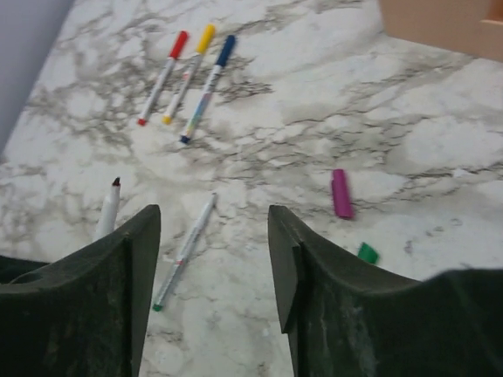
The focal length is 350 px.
Horizontally in the image, is the purple pen cap located at (340,193) on the left or the right of the white pen located at (169,283)?
Answer:
right
Picture-wise, is the white pen located at (169,283) up or down from the purple pen cap located at (340,193)?
Answer:
down
